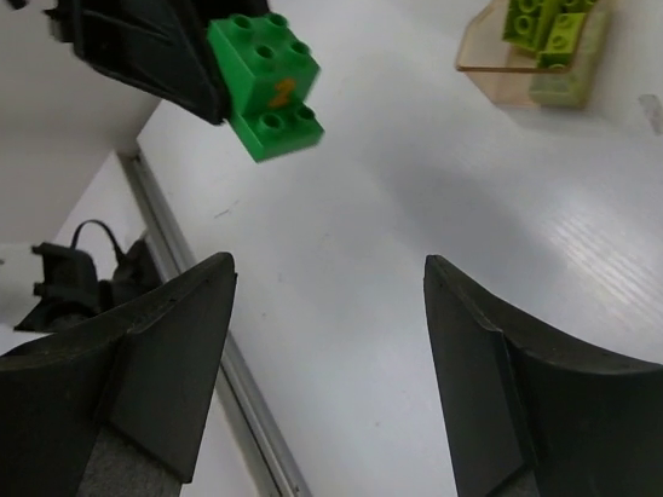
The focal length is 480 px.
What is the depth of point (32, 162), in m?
0.689
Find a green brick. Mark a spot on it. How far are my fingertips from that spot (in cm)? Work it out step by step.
Where the fingertips would meet: pixel (327, 264), depth ≈ 14.9 cm
Green brick: pixel (269, 68), depth ≈ 17.1 cm
Forward = object depth − fingertip depth = 17.1 − 14.9 = 2.2 cm
Right of the fingertips ≈ -2.2 cm
Down from the fingertips ≈ -6.8 cm
Total distance = √(forward² + right² + down²) = √(2.2² + (-2.2)² + (-6.8)²) = 7.5 cm
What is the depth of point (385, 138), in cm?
43.7
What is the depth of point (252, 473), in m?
0.421
